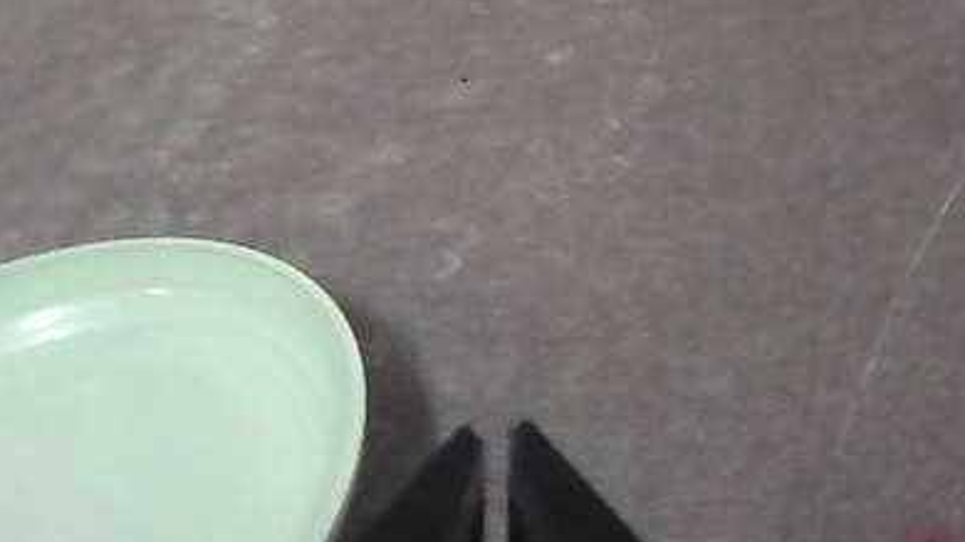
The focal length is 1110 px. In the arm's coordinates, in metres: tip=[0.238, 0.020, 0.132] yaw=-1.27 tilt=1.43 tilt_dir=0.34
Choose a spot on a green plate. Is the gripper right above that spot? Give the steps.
Green plate: pixel (3, 508)
Spot straight below the gripper: below the image
Error right in the image ≈ -0.159 m
Error up in the image ≈ 0.125 m
Image right, in the arm's axes = (cos(yaw), sin(yaw)) = (cos(-1.27), sin(-1.27)) = (0.296, -0.955)
Image up, in the arm's axes = (-sin(yaw), cos(yaw)) = (0.955, 0.296)
Move = error right × image right + error up × image up = -0.159 × (0.296, -0.955) + 0.125 × (0.955, 0.296) = (0.072, 0.189) m
Target = tip + move = (0.238, 0.020) + (0.072, 0.189) = (0.310, 0.209) m
Distance to move = √(0.072² + 0.189²) = 0.202 m
Lined up (within 0.02 m)? 0.202 ≥ 0.02, so no
